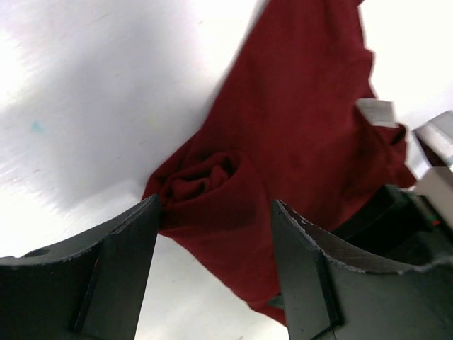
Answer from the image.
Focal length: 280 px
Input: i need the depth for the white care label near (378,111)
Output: About 24.1 centimeters
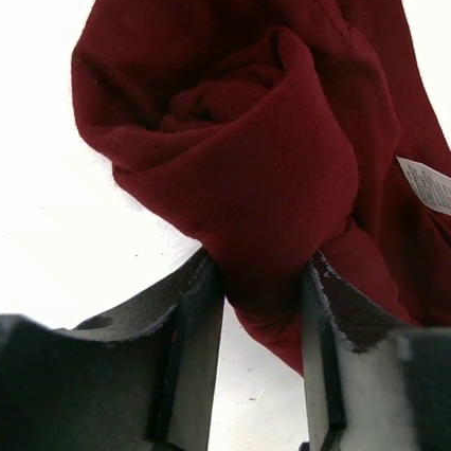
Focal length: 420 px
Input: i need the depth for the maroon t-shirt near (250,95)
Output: About 13.0 centimeters
